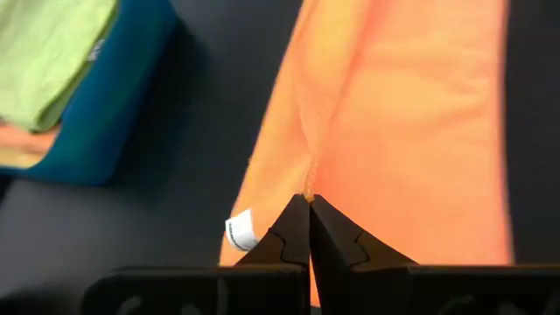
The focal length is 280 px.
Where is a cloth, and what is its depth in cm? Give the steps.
Pixel: (380, 136)
Endpoints: (260, 132), (502, 132)
Size in pixels = 502 − 260 = 242 px
Real size ≈ 18.4 cm
Depth = focal length × real size ÷ size in pixels = 280 × 18.4 ÷ 242 = 21.3 cm
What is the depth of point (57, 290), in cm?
25.2
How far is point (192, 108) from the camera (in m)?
0.29
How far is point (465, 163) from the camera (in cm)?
19.8
